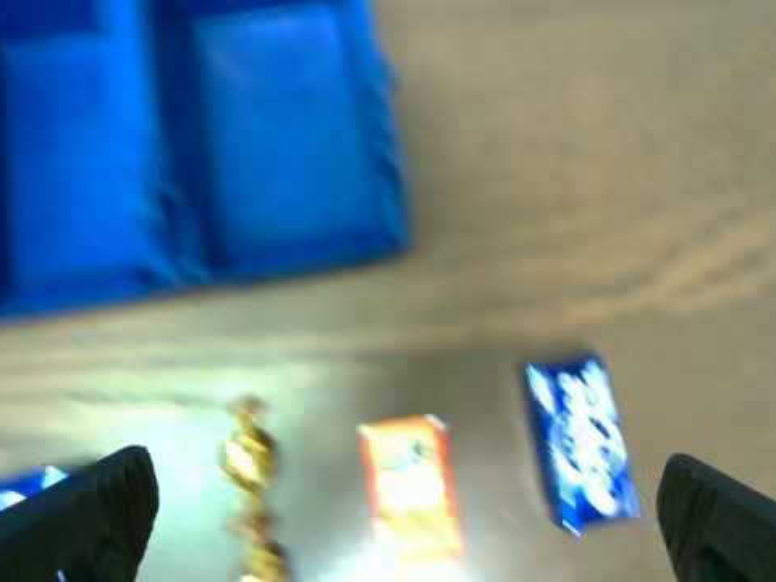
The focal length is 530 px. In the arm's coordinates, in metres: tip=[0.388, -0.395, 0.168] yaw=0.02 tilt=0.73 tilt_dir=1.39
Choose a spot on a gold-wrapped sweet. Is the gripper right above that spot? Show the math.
Gold-wrapped sweet: at (248, 466)
Going straight down, the gripper lands at: (356, 447)
Gap right in the picture ~ -0.050 m
Gap up in the picture ~ -0.010 m
Picture right, in the arm's axes = (cos(yaw), sin(yaw)) = (cos(0.02), sin(0.02)) = (1.000, 0.020)
Picture up, in the arm's axes = (-sin(yaw), cos(yaw)) = (-0.020, 1.000)
Move = gap right * picture right + gap up * picture up = -0.050 * (1.000, 0.020) + (-0.010) * (-0.020, 1.000) = (-0.050, -0.011) m
Target = tip + move = (0.388, -0.395) + (-0.050, -0.011) = (0.338, -0.406) m
Distance to move = sqrt((-0.050)**2 + (-0.011)**2) = 0.051 m
Lined up (within 0.02 m)? 0.051 >= 0.02, so no
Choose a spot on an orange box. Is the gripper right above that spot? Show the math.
Orange box: at (411, 476)
Going straight down, the gripper lands at: (356, 447)
Gap right in the picture ~ 0.026 m
Gap up in the picture ~ -0.013 m
Picture right, in the arm's axes = (cos(yaw), sin(yaw)) = (cos(0.02), sin(0.02)) = (1.000, 0.020)
Picture up, in the arm's axes = (-sin(yaw), cos(yaw)) = (-0.020, 1.000)
Move = gap right * picture right + gap up * picture up = 0.026 * (1.000, 0.020) + (-0.013) * (-0.020, 1.000) = (0.026, -0.012) m
Target = tip + move = (0.388, -0.395) + (0.026, -0.012) = (0.414, -0.407) m
Distance to move = sqrt(0.026**2 + (-0.012)**2) = 0.029 m
Lined up (within 0.02 m)? 0.029 >= 0.02, so no
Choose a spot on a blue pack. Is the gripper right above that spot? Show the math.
Blue pack: at (582, 440)
Going straight down, the gripper lands at: (356, 447)
Gap right in the picture ~ 0.105 m
Gap up in the picture ~ 0.006 m
Picture right, in the arm's axes = (cos(yaw), sin(yaw)) = (cos(0.02), sin(0.02)) = (1.000, 0.020)
Picture up, in the arm's axes = (-sin(yaw), cos(yaw)) = (-0.020, 1.000)
Move = gap right * picture right + gap up * picture up = 0.105 * (1.000, 0.020) + 0.006 * (-0.020, 1.000) = (0.105, 0.008) m
Target = tip + move = (0.388, -0.395) + (0.105, 0.008) = (0.493, -0.387) m
Distance to move = sqrt(0.105**2 + 0.008**2) = 0.105 m
Lined up (within 0.02 m)? 0.105 >= 0.02, so no
